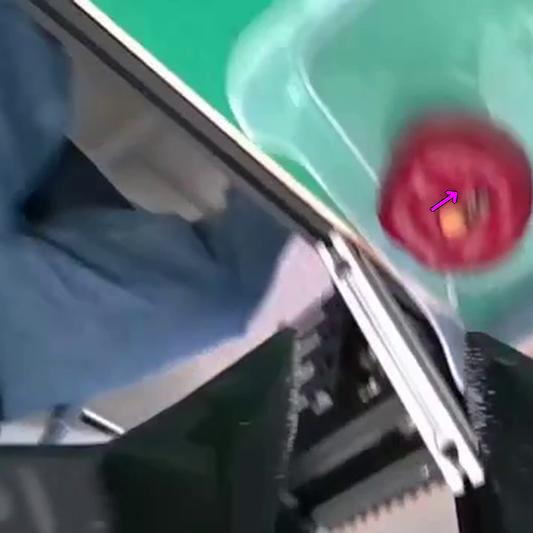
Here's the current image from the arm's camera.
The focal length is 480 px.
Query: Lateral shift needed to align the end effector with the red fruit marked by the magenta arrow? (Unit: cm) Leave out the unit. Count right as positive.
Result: 3.1
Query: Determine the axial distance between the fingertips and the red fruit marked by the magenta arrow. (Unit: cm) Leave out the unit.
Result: 7.8
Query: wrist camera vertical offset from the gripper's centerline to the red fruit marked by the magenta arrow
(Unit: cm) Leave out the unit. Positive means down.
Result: -2.0
